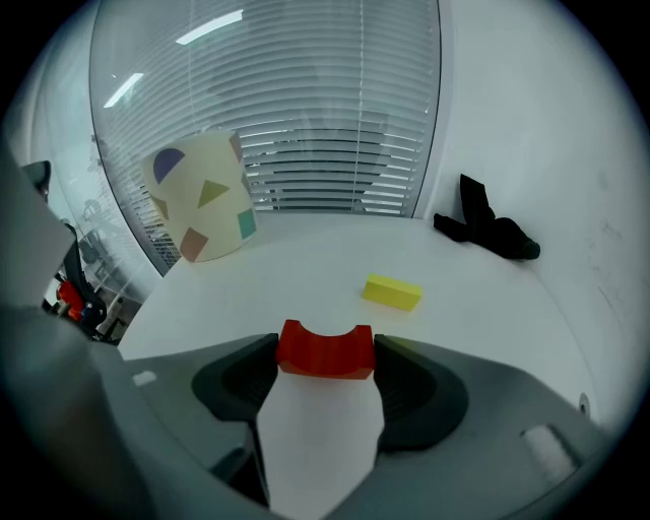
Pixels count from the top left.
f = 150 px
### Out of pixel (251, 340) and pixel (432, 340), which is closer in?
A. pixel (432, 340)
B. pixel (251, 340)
B. pixel (251, 340)

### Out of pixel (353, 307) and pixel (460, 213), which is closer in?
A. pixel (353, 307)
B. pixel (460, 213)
A. pixel (353, 307)

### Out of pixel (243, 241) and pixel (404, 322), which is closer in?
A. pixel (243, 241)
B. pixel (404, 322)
B. pixel (404, 322)

